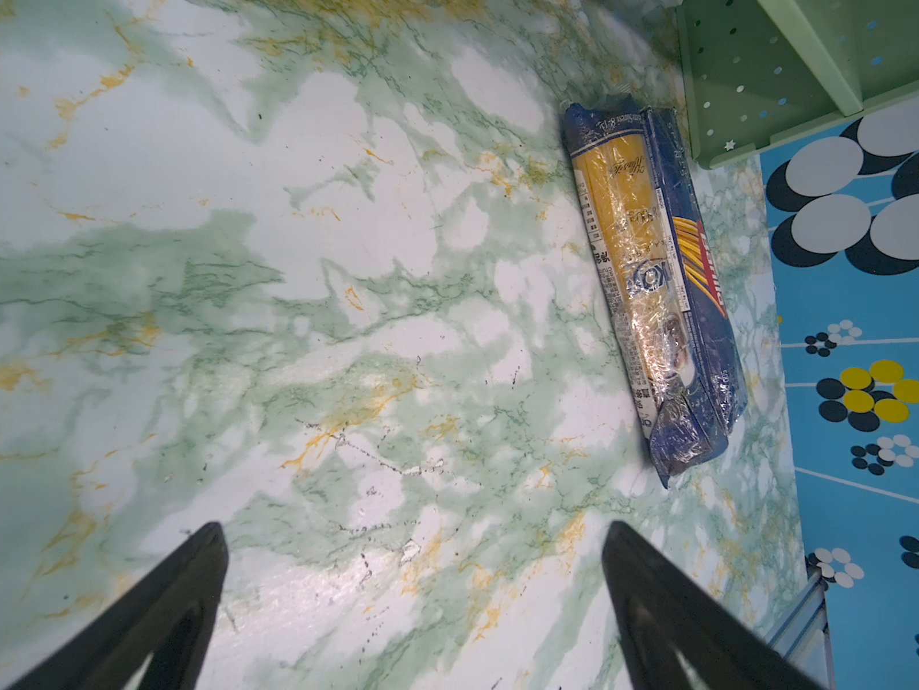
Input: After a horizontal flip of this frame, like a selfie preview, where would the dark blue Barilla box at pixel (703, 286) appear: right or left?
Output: left
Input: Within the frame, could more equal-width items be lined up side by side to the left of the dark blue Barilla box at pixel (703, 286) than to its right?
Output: yes
